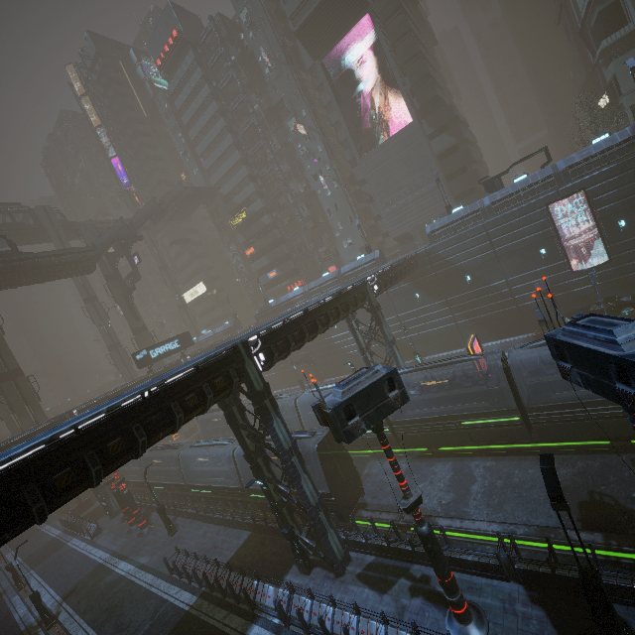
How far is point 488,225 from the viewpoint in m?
30.5

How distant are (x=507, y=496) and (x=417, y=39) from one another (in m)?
54.7

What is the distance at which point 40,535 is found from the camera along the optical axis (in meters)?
37.8

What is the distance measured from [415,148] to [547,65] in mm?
69800

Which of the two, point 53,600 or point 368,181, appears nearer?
point 53,600

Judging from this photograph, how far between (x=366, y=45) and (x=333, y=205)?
27426 millimetres

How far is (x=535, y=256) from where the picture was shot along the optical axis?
1162 inches

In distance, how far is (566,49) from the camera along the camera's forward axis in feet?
252

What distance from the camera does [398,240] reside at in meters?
47.4

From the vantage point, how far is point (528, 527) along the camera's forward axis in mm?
13648

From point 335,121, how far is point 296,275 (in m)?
25.2

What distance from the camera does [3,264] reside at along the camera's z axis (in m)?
35.2

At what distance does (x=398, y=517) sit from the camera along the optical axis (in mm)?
17250

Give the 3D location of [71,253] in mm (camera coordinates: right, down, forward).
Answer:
(-31203, -8132, 40344)

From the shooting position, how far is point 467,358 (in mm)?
19188

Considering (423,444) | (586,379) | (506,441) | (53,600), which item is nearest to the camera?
(586,379)

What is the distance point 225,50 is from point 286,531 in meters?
65.9

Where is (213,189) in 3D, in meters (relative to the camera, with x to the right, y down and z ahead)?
(-20.02, -24.81, 61.31)

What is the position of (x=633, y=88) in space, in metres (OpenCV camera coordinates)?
(35.58, -25.75, 35.75)

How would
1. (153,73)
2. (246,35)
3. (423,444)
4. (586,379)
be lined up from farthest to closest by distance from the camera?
1. (153,73)
2. (246,35)
3. (423,444)
4. (586,379)

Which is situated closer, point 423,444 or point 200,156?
point 423,444

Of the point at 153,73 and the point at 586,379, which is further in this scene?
the point at 153,73

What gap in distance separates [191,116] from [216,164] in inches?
373
